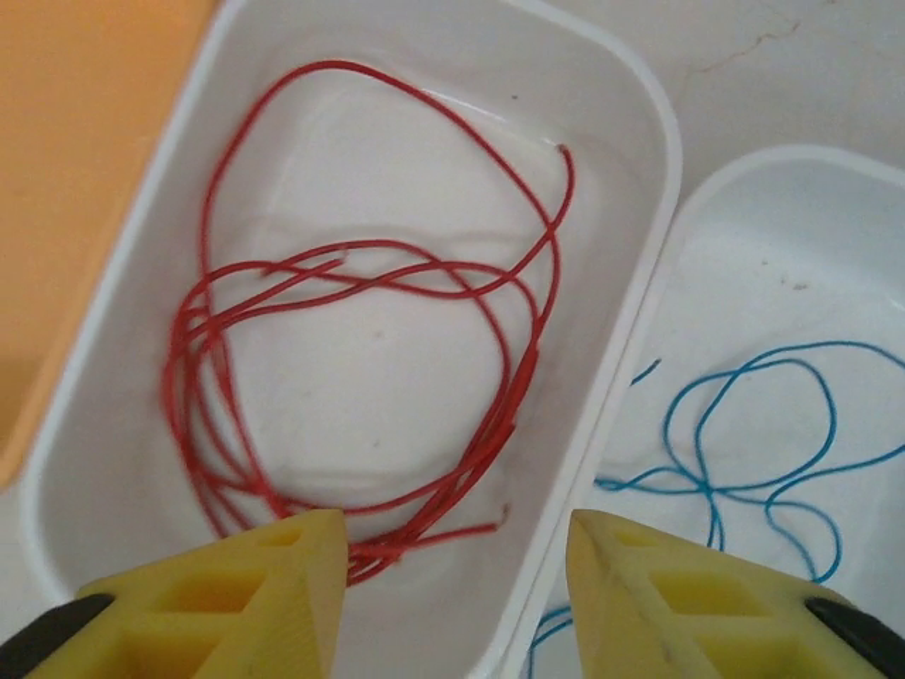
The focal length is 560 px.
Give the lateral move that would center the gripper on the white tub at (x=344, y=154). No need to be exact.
left by 2 inches
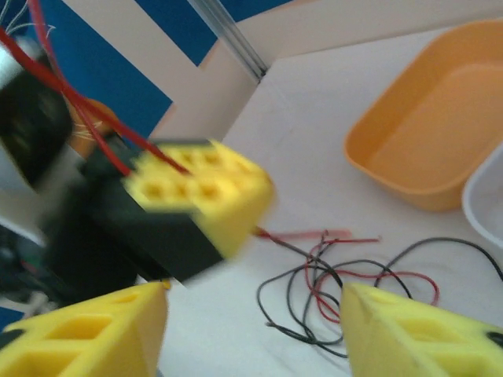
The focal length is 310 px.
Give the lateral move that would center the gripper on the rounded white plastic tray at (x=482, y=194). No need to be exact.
right by 9 inches
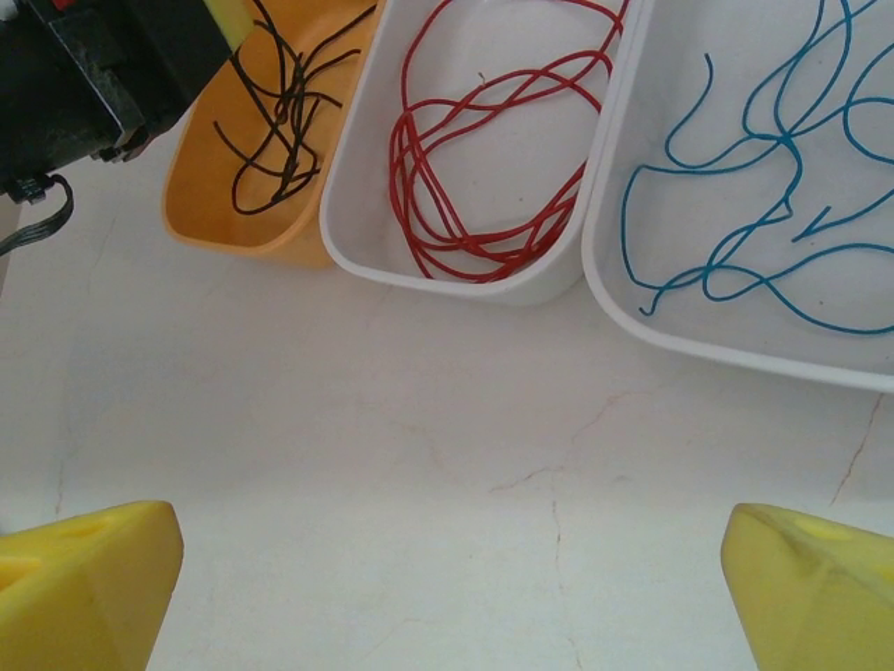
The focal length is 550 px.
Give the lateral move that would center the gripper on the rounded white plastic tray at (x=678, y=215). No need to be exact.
right by 5 inches
